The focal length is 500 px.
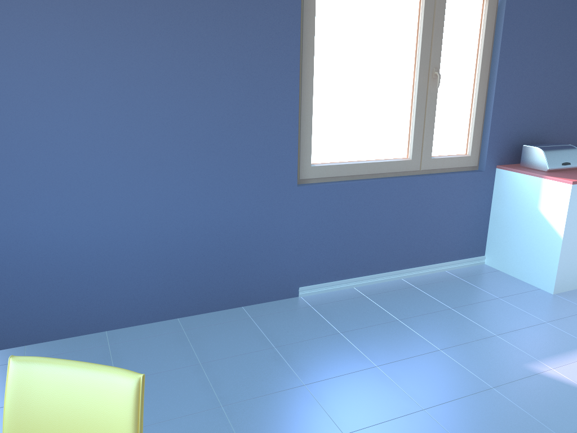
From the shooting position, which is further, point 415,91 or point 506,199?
point 506,199

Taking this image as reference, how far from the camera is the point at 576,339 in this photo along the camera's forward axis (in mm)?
2706

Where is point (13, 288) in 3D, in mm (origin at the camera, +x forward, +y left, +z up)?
(2457, 1351, -353)

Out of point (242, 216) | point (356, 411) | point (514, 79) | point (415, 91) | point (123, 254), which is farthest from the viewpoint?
point (514, 79)

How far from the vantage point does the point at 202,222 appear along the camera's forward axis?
2.78 meters

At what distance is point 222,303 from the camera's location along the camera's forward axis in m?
2.95

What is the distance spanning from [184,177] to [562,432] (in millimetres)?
2073

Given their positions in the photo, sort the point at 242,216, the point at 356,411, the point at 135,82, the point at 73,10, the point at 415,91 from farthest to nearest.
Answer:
the point at 415,91 > the point at 242,216 > the point at 135,82 > the point at 73,10 > the point at 356,411

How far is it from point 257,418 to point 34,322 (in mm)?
1302

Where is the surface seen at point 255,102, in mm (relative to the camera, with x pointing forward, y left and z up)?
(2724, 180, 619)

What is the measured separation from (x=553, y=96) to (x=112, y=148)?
3082mm

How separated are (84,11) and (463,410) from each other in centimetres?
243

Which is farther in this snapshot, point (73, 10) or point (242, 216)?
point (242, 216)

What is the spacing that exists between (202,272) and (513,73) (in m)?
2.48

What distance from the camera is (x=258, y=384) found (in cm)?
226

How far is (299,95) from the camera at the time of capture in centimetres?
289

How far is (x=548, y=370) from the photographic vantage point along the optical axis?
7.91 feet

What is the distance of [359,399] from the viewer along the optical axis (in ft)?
7.12

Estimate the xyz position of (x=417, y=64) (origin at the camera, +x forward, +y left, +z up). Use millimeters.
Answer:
(3155, -813, 959)

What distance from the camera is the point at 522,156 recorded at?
11.5 ft

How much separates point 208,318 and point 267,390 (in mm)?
765

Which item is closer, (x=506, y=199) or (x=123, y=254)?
(x=123, y=254)

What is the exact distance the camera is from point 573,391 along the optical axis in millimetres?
2251
